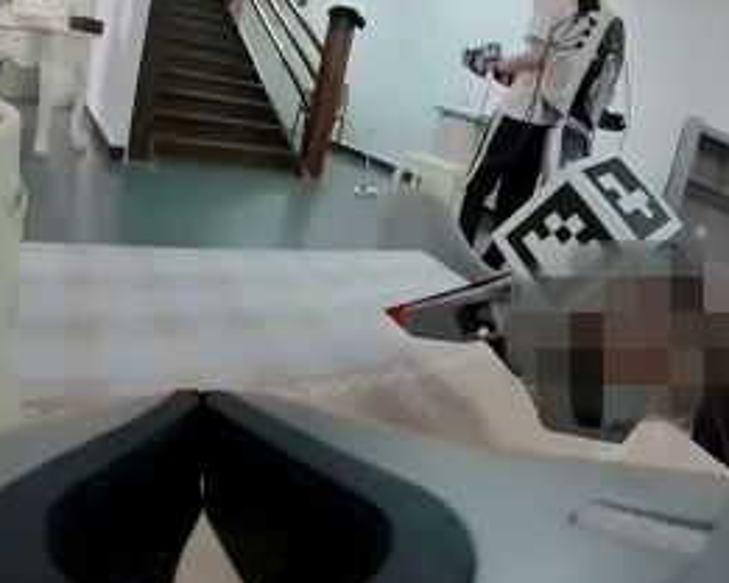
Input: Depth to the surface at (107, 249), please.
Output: In this image, the depth of the surface at (107, 249) is roughly 0.39 m.
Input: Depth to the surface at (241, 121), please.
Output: In this image, the depth of the surface at (241, 121) is roughly 3.22 m.
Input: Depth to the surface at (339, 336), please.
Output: In this image, the depth of the surface at (339, 336) is roughly 0.42 m.
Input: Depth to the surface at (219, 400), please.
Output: In this image, the depth of the surface at (219, 400) is roughly 0.10 m.
